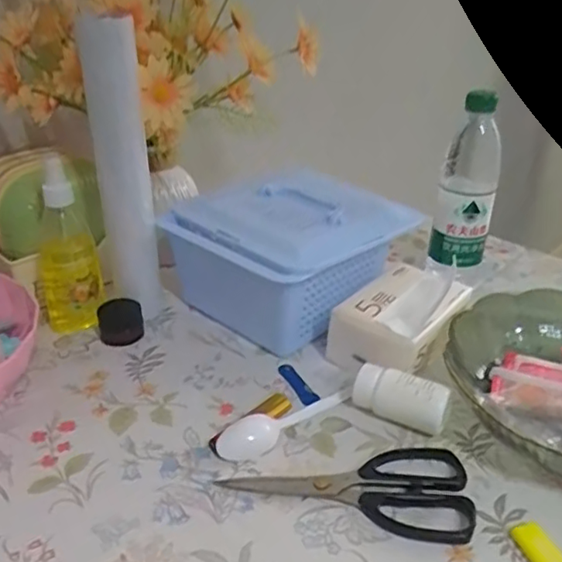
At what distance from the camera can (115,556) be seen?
1.294ft

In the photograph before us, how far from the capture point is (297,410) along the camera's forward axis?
0.518 m

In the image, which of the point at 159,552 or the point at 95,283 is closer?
the point at 159,552

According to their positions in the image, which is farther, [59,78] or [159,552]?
[59,78]

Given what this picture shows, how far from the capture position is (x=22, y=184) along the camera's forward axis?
0.627 metres

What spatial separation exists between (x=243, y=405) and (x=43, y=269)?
0.258 meters

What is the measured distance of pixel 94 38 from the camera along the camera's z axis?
501 mm

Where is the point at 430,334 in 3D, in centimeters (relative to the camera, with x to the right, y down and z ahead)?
(13.5, 4.8, 53.4)

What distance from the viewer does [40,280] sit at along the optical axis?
0.625 m

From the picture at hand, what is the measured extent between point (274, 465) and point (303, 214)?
0.267m

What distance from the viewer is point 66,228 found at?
581 millimetres

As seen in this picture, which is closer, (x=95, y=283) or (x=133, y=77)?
(x=133, y=77)

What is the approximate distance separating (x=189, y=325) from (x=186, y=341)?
1.31 inches

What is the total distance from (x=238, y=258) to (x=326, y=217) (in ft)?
0.361

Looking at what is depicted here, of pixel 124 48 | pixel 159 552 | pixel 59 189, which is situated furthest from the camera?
pixel 59 189

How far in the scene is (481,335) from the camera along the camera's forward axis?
60.6cm

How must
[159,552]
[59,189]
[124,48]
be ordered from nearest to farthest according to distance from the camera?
[159,552] → [124,48] → [59,189]

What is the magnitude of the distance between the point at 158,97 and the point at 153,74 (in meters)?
0.026

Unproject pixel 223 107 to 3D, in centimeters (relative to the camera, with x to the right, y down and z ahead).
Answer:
(-6.6, -19.9, 68.3)

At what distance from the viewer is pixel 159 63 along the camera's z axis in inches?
21.81

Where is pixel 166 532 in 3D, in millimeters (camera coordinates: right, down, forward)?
(-79, 175, 411)

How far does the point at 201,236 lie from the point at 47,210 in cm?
14.9

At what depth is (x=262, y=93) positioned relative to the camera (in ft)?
2.196
